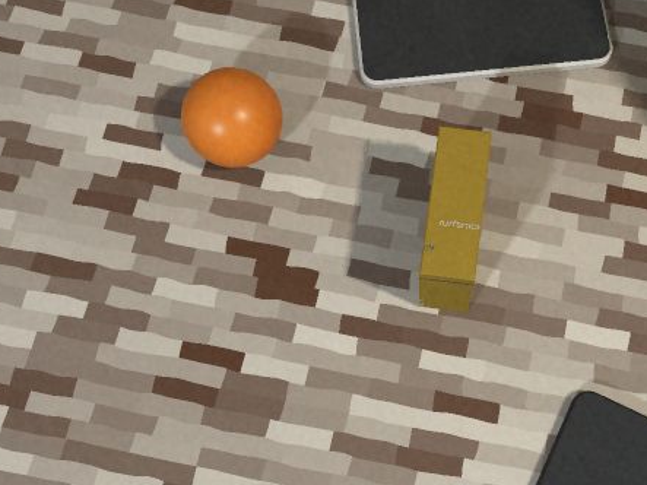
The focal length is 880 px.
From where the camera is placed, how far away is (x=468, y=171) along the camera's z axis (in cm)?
44.9

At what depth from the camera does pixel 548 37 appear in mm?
537

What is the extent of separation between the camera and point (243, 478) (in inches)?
18.98

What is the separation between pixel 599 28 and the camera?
535 mm

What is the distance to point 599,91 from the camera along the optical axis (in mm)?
531

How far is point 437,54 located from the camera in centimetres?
54.0
